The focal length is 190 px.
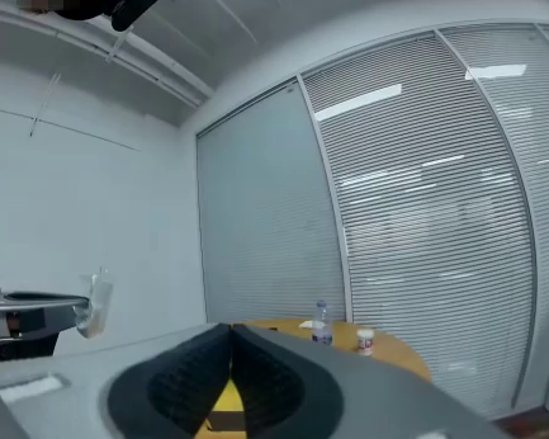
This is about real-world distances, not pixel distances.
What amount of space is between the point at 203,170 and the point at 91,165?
95.0cm

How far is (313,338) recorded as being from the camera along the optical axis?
0.615 metres

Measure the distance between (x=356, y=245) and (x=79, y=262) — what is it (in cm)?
169.1

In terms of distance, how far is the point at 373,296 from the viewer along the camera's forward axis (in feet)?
3.206

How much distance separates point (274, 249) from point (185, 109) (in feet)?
6.270

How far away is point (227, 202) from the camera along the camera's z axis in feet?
4.886

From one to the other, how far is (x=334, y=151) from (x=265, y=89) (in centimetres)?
80.6

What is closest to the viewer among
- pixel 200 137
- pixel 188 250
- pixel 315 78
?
pixel 315 78

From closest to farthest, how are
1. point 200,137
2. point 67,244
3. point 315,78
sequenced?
point 67,244
point 315,78
point 200,137

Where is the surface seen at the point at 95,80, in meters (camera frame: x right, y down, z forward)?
(-1.566, -1.358, 1.073)

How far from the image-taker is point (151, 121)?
158.0 centimetres

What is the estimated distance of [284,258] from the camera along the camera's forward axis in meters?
1.228

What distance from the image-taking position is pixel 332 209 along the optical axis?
114.1 centimetres

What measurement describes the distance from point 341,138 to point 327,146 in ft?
0.321

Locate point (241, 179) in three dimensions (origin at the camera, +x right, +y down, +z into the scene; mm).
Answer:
(-248, -312, 1455)

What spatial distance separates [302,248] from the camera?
46.85 inches

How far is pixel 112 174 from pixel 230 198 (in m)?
0.971

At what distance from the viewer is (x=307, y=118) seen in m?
1.278

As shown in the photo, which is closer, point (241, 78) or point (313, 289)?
point (313, 289)

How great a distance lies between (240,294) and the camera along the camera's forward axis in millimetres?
1329

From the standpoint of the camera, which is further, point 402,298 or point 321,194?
point 321,194

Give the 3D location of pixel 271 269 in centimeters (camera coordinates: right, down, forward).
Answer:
(-1.1, 33.1, 125.3)
